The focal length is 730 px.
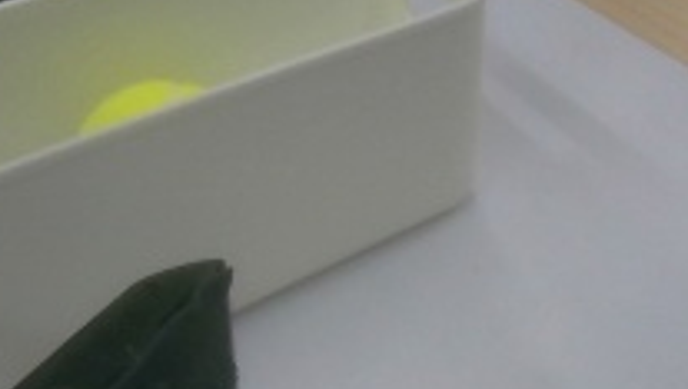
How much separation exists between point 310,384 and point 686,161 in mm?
187

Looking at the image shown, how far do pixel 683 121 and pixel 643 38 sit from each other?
0.109 metres

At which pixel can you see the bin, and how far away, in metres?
(287, 164), 0.235 metres

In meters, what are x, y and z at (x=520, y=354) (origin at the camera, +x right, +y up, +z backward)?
(0.061, -0.055, -0.243)

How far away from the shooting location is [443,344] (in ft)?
0.822

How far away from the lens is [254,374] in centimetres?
25.3

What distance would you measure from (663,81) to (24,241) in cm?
28.8

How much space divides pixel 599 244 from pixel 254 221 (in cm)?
13.3

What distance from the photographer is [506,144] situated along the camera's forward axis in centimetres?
32.4

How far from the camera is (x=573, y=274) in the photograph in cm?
26.4

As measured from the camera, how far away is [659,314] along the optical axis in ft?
0.806

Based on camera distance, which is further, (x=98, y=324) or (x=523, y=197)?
(x=523, y=197)

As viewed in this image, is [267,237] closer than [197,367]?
No

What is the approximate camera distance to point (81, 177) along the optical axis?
0.673ft

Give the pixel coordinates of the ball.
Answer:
(137, 104)

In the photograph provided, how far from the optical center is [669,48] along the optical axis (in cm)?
40.1

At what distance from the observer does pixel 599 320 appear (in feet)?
0.812

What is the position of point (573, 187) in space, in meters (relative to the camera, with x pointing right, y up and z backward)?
(0.097, 0.003, -0.298)

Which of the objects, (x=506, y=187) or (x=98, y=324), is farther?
(x=506, y=187)
